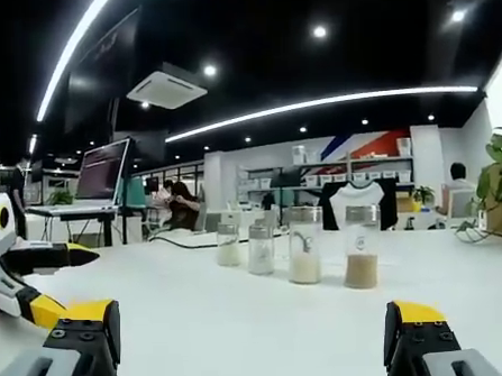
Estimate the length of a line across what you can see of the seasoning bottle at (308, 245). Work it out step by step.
Actual span ≈ 4.6 cm
Opposite edges: (290, 245), (319, 245)
Span in the image = 319 − 290 = 29 px
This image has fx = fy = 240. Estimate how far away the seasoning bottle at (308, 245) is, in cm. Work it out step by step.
Distance = focal length × actual span ÷ span in the image = 240 × 4.6 ÷ 29 = 38.1 cm
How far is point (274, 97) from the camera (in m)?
4.09
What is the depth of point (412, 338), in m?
0.06
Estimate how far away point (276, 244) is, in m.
0.76
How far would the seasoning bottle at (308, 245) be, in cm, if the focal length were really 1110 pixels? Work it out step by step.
Distance = focal length × actual span ÷ span in the image = 1110 × 4.6 ÷ 29 = 176.1 cm
